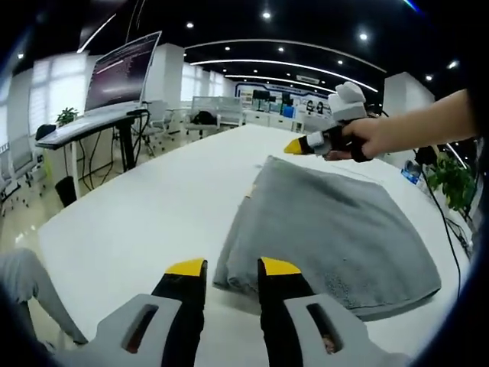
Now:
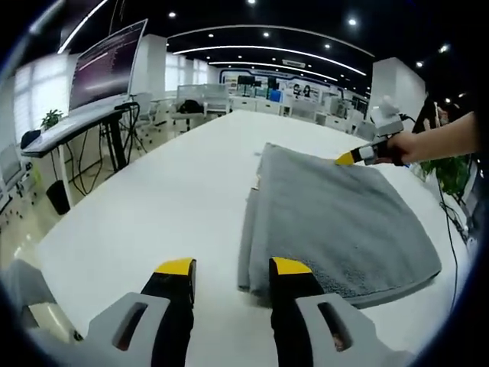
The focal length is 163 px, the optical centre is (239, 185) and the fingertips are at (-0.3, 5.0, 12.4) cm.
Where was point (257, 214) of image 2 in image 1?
[244, 220]
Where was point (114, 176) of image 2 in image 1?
[119, 176]
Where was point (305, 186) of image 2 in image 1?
[298, 197]
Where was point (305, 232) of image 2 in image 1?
[291, 240]
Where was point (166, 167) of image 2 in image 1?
[170, 172]
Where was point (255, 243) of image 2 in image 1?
[238, 247]
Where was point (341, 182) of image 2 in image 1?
[337, 195]
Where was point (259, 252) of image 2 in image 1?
[242, 255]
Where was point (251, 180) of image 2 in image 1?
[247, 189]
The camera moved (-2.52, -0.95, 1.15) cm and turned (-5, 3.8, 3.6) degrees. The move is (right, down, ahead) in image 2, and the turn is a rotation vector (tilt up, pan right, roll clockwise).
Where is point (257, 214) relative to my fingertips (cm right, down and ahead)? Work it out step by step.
In image 1: (244, 220)
Lens distortion: small
Without the rotation = (244, 220) rotated by (5, -3.8, -3.6) degrees = (235, 205)
Parallax in x = 235 - 257 = -22 px
Pixels from centre = 235 - 239 = -4 px
Depth = (focal length · move right - pixels from centre · move ahead) / parallax = (163 · (-2.52) - (-4) · 1.15) / (-22) = (-410.76 - (-4.6)) / (-22) = -406.16 / (-22) = 18.5 cm
Right of the camera = (x - centre x) · depth / focal length = (257 - 239) · 18.5 / 163 = 2.0 cm
Down from the camera = (y - centre y) · depth / focal length = (214 - 185) · 18.5 / 163 = 3.3 cm
From the fingertips = (right, down, depth) - fingertips = (2.0, 3.3, 18.5) - (-0.3, 5.0, 12.4) = (2.3, -1.7, 6.1) cm
Would closing now pinch that exact spot? no
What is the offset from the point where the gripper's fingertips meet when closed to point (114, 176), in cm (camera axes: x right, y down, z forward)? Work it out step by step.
In image 1: (119, 176)
Lens distortion: too large to triangulate
Depth ≈ 23.9 cm
Right of the camera ≈ -23.7 cm
Down from the camera ≈ -1.8 cm
From the fingertips = (right, down, depth) - fingertips = (-23.7, -1.8, 23.9) - (-0.3, 5.0, 12.4) = (-23.4, -6.8, 11.5) cm
Would closing now pinch that exact spot? no
